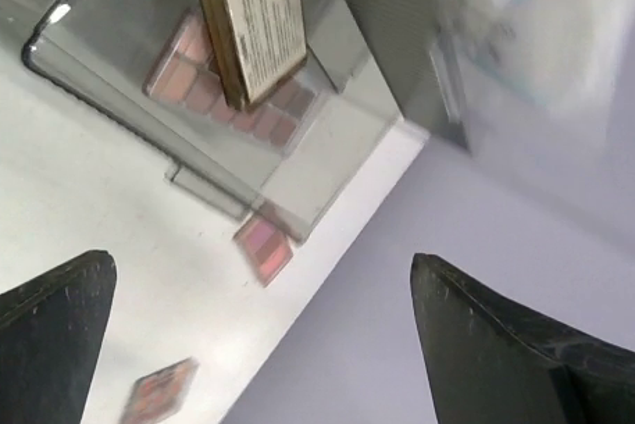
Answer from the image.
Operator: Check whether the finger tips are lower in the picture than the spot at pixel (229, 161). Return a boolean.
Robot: True.
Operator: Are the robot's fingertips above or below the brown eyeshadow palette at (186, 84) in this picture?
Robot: Below.
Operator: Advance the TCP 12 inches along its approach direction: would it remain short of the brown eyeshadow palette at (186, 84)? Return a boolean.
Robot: False
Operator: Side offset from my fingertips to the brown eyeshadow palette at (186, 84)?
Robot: 3.9 centimetres to the left.
